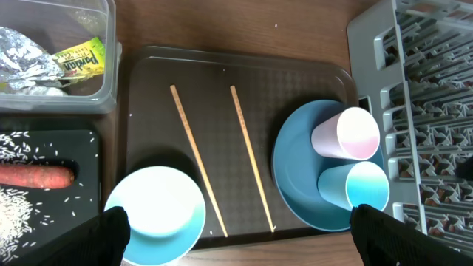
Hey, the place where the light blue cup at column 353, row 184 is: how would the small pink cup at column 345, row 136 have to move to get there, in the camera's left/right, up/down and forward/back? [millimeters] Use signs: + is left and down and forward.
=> (-17, +75, +8)
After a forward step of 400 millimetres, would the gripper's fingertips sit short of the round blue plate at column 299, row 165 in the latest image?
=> No.
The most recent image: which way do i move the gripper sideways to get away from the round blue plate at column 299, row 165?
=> left
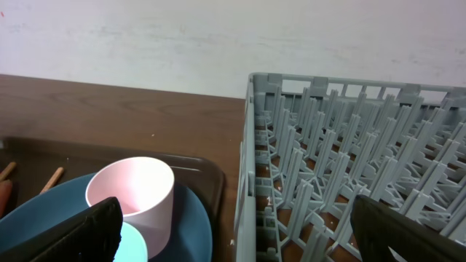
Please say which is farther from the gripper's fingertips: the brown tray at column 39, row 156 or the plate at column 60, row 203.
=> brown tray
